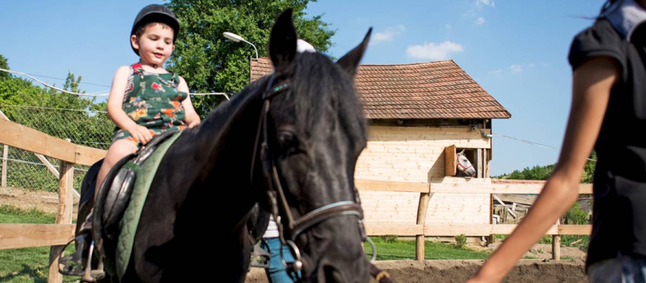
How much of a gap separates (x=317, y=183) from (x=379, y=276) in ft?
1.25

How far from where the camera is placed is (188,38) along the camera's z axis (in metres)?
31.4

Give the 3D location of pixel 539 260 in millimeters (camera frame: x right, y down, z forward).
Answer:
(3958, 2184, 10130)

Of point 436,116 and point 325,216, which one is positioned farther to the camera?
point 436,116

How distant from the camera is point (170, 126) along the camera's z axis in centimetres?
335

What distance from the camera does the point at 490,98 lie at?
19.3 metres

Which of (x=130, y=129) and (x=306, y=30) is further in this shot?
(x=306, y=30)

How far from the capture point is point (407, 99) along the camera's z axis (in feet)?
63.8

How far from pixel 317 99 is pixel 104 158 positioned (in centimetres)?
182

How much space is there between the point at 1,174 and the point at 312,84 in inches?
487

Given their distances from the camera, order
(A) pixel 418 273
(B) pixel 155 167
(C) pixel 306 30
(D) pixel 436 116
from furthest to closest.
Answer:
(C) pixel 306 30 > (D) pixel 436 116 > (A) pixel 418 273 > (B) pixel 155 167

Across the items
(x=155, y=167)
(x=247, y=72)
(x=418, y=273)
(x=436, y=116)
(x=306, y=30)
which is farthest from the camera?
(x=306, y=30)

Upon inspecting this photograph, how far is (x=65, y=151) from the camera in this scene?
17.1 ft

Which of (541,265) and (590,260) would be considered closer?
(590,260)

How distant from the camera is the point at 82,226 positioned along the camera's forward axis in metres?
3.05

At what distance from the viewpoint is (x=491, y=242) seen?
551 inches

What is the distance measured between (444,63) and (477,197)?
7387 millimetres

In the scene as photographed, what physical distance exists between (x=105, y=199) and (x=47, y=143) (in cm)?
260

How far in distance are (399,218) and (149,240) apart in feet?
50.2

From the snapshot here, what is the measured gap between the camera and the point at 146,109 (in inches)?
128

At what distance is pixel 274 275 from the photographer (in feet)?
10.00

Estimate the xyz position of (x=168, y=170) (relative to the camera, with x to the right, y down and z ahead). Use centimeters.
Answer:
(-76, 14, 259)

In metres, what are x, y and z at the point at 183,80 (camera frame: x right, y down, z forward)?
(-0.96, -0.42, 3.65)
